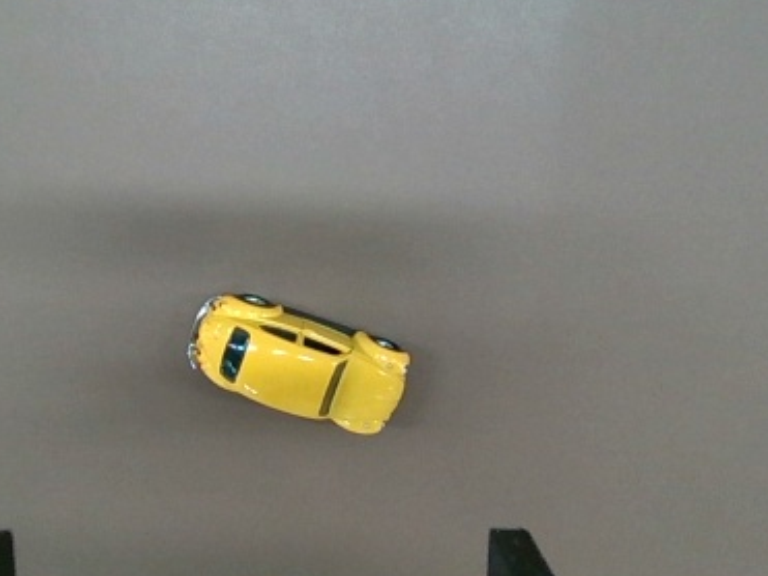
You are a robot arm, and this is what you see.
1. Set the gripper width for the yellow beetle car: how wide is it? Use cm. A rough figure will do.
The yellow beetle car: about 5 cm.
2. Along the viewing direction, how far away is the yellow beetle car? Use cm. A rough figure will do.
Maybe 38 cm.
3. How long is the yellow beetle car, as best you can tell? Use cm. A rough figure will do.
It's about 11 cm long.
